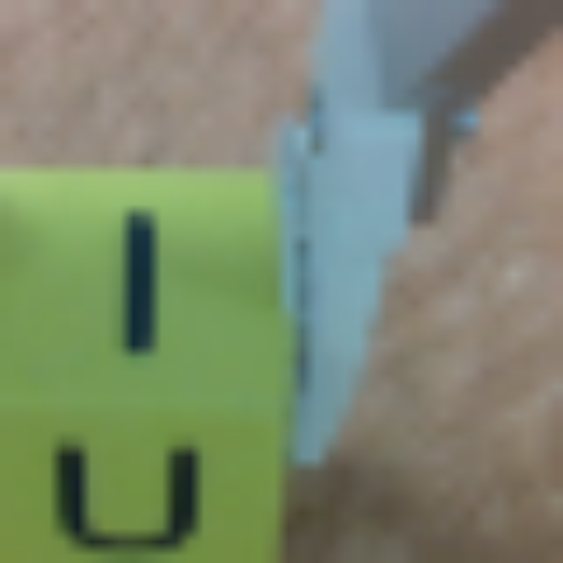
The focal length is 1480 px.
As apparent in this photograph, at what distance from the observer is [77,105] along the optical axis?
10.83 inches

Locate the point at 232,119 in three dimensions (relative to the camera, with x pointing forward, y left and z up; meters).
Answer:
(0.275, 0.009, 0.030)

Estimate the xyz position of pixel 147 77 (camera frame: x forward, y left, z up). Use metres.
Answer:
(0.282, 0.025, 0.039)

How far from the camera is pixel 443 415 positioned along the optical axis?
9.11 inches

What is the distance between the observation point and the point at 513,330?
0.244 meters

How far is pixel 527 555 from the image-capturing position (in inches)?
8.45

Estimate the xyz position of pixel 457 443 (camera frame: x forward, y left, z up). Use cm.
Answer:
(22.8, -2.7, -2.5)

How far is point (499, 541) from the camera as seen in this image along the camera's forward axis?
0.216m

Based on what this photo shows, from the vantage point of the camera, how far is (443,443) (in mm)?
228

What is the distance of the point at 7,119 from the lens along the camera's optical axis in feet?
0.889

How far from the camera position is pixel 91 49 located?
28.7 cm

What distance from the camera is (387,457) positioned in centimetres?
22.5
